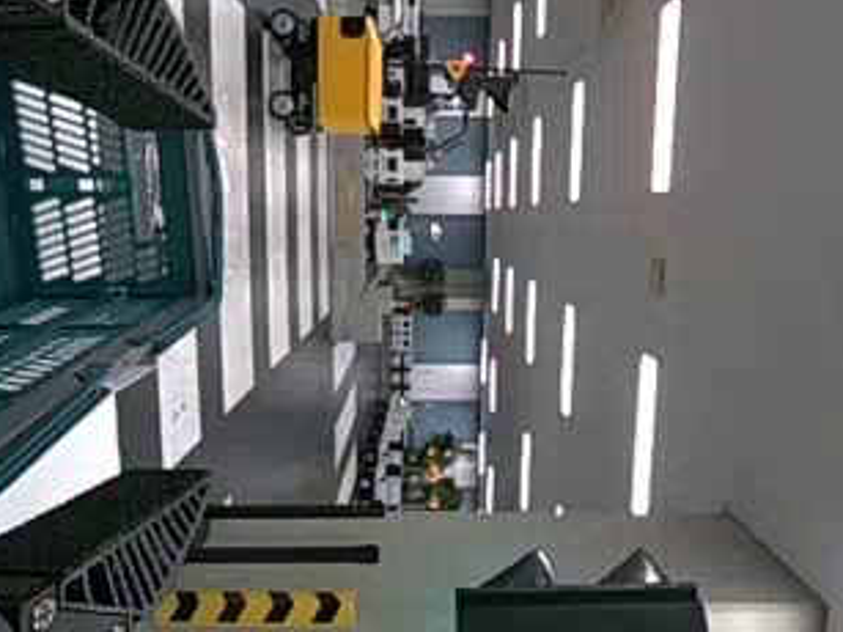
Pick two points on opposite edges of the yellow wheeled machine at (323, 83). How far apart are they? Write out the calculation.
Actual span ≈ 72.0 cm
Edges: (322, 131), (326, 19)
Apparent span = √((326 - 322)² + (131 - 19)²) = 112 px
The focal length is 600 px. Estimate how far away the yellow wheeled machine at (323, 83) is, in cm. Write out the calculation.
Depth = focal length · actual span / apparent span = 600 · 72.0 / 112 = 385.7 cm
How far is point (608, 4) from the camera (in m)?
5.274
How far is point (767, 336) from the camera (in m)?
2.832
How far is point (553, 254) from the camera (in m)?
7.531
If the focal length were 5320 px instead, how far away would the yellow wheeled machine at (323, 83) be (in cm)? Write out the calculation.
Depth = focal length · actual span / apparent span = 5320 · 72.0 / 112 = 3420.0 cm
